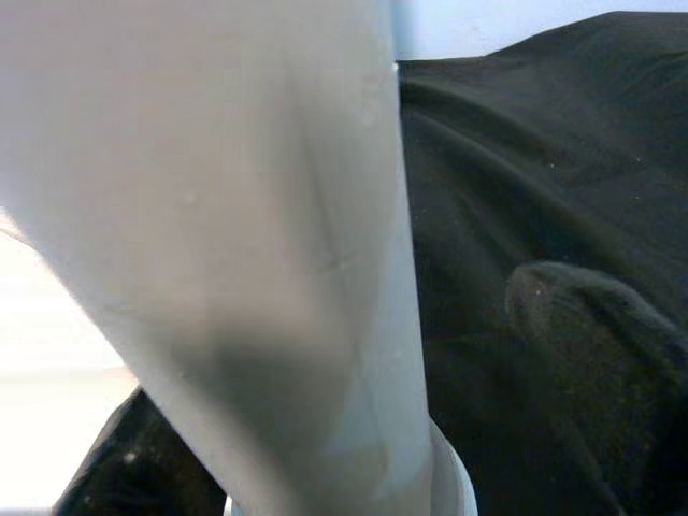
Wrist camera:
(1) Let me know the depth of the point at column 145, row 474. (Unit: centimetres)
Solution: 6.2 centimetres
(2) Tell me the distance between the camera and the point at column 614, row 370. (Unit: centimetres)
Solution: 6.9 centimetres
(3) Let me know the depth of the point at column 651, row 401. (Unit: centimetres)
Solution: 6.1 centimetres
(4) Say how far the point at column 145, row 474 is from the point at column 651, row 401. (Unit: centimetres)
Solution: 7.3 centimetres
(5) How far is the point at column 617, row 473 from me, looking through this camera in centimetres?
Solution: 6.7 centimetres
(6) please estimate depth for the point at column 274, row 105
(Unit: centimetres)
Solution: 7.3 centimetres
